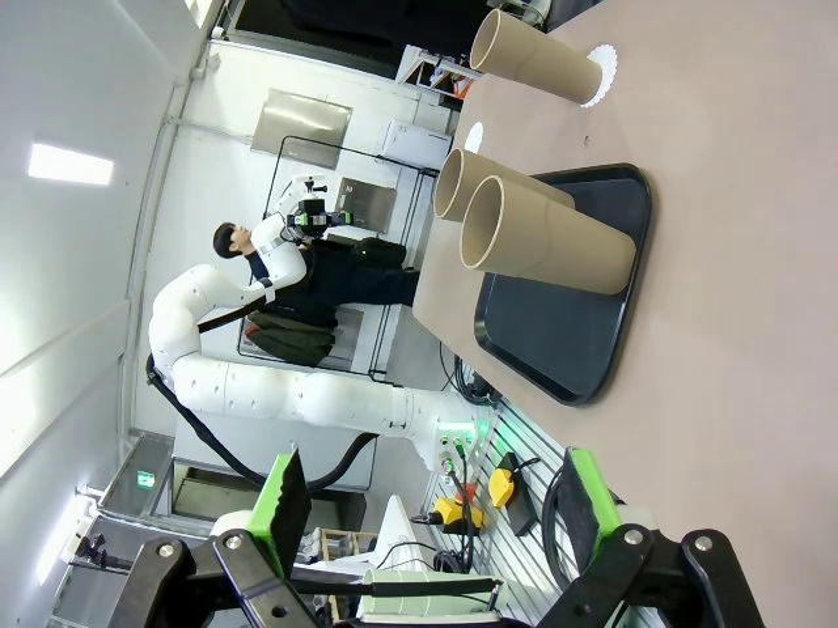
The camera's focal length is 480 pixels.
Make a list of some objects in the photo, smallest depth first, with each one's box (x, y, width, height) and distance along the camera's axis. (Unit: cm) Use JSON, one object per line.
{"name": "brown paper cup", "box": [461, 177, 174, 117], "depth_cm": 37.8}
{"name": "brown paper cup", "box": [470, 9, 132, 96], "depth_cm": 47.8}
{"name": "brown paper cup", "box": [433, 149, 142, 72], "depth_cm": 48.7}
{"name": "white paper doily", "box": [581, 44, 37, 63], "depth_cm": 52.4}
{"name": "black plastic tray", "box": [475, 164, 177, 242], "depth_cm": 52.8}
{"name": "white paper doily", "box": [464, 122, 19, 31], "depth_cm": 95.9}
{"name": "green jacket", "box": [246, 311, 89, 55], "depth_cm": 388.7}
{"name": "green exit sign", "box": [137, 471, 19, 18], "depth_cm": 414.1}

